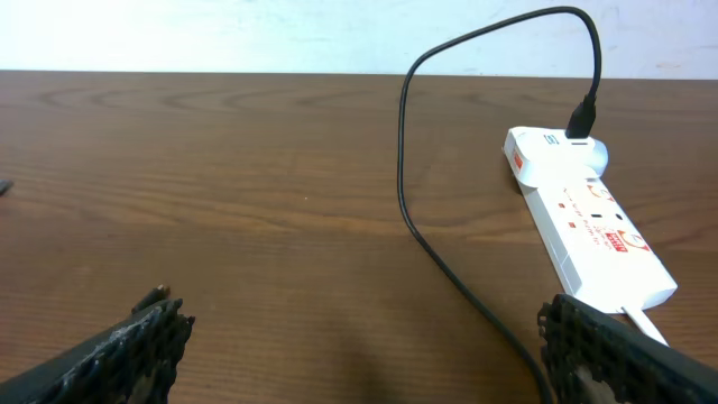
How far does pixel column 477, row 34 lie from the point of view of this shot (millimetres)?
401 millimetres
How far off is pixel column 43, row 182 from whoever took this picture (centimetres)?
37.2 centimetres
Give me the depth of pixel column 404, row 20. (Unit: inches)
20.5 inches
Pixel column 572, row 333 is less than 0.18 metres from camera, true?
yes
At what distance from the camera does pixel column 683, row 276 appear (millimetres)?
259 millimetres
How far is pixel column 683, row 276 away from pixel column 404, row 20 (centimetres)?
43.9 centimetres
